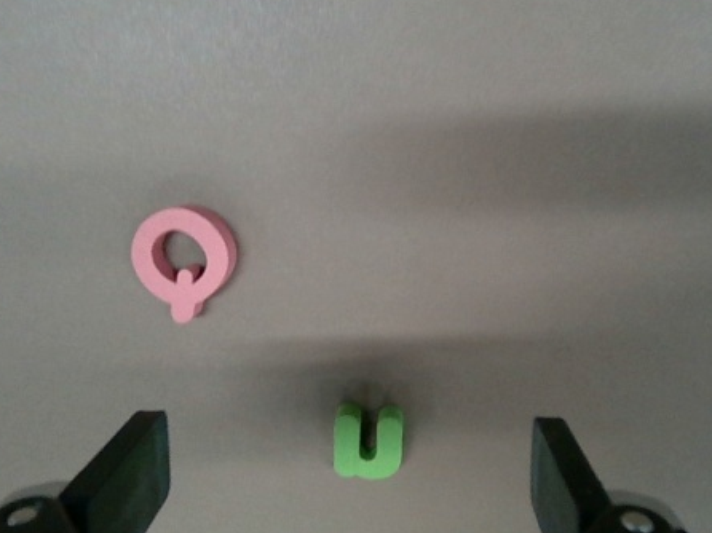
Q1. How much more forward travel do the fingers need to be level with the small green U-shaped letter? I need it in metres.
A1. 0.044 m

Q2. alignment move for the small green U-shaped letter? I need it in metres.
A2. right by 0.002 m / down by 0.027 m

